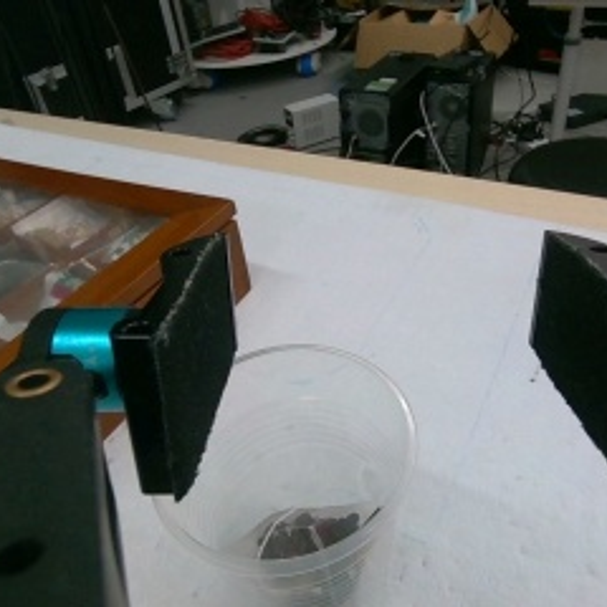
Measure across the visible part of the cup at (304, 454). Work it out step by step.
Real size ≈ 6.6 cm
Opposite edges: (230, 572), (364, 361)
Size in the image = √((364 - 230)² + (572 - 361)²) = 250 px
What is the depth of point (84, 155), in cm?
54.0
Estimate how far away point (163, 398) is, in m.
0.077
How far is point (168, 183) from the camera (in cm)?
47.8
